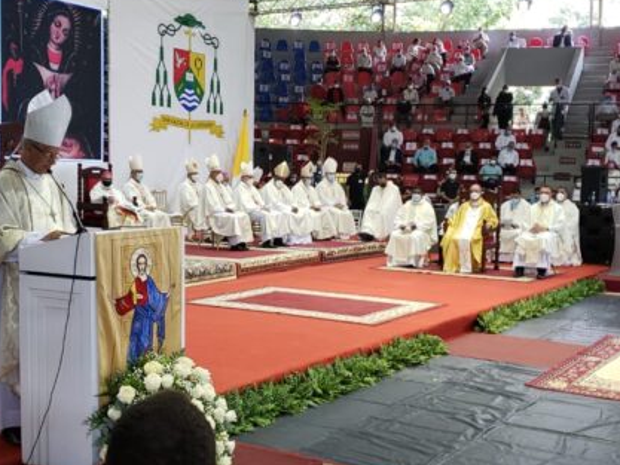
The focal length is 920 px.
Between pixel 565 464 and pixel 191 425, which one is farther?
pixel 565 464

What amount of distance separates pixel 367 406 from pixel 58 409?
7.55 feet

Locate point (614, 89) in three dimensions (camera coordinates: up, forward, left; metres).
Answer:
(3.12, 20.22, -6.66)

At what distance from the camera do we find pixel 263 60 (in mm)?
23830

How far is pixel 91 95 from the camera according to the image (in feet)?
43.6

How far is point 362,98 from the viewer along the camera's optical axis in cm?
2271

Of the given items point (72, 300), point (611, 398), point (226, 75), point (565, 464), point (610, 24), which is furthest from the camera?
point (610, 24)

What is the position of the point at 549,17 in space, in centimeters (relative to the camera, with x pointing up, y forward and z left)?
(727, 3126, -808)

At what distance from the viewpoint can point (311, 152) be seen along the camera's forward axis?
20.8 metres

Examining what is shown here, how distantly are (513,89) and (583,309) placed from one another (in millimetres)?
16497

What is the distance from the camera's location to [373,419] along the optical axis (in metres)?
5.05

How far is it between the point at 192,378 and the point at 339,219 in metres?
11.8

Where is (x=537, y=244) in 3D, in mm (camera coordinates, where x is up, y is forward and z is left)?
(-143, 11052, -2727)

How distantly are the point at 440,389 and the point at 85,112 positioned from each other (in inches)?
348

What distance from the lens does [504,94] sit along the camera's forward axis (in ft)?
65.0

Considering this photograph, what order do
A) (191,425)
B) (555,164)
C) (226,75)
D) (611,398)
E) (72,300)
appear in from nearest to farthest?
(191,425), (72,300), (611,398), (226,75), (555,164)

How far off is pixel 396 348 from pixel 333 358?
27.2 inches

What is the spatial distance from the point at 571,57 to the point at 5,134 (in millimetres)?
15362

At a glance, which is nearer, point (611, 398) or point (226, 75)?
point (611, 398)

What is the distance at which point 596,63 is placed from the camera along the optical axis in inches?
875

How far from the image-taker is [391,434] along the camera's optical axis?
4765 millimetres

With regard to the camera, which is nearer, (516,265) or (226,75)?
(516,265)

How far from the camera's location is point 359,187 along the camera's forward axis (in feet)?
60.0
